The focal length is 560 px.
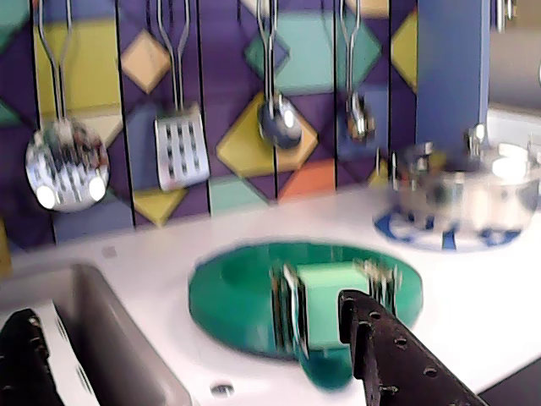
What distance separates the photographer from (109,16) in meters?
0.327

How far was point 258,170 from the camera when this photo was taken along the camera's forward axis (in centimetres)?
40.7

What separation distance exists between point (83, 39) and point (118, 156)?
0.075 metres

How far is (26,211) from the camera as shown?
1.073ft

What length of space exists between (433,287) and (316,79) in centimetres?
19.8

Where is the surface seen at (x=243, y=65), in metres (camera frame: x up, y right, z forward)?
(0.092, -0.032, 0.378)

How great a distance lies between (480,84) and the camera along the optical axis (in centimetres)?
40.1

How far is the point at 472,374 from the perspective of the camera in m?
0.196

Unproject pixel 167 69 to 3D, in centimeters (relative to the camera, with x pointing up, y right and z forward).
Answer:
(8.4, -7.9, 35.3)

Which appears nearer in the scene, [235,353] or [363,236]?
[235,353]

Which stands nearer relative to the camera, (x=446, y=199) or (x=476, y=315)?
(x=476, y=315)

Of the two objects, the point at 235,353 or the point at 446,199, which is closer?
the point at 235,353

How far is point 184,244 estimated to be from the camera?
13.51 inches

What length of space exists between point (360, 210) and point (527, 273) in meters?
0.144

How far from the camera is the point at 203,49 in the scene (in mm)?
361

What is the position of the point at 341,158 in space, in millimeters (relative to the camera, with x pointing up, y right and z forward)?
(33, 40, 443)

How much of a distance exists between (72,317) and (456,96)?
315 mm

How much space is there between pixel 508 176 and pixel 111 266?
0.232 m

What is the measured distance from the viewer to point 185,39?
0.354 metres

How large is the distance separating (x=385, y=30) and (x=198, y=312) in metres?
0.296

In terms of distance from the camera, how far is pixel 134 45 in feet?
1.111
